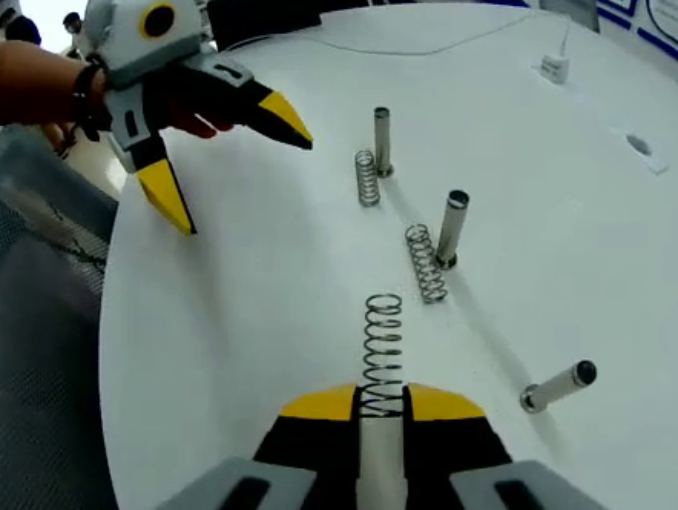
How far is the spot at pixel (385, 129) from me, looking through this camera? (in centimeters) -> Around 21.9 centimeters.
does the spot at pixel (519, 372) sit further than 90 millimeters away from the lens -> Yep
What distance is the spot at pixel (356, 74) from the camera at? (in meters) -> Around 0.374 meters.
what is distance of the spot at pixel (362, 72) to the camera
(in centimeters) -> Around 37.7 centimeters.
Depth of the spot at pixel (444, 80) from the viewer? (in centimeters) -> The spot at pixel (444, 80) sits about 34.8 centimeters away.
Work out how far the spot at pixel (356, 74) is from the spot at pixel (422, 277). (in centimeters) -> Somewhere around 30.8 centimeters.
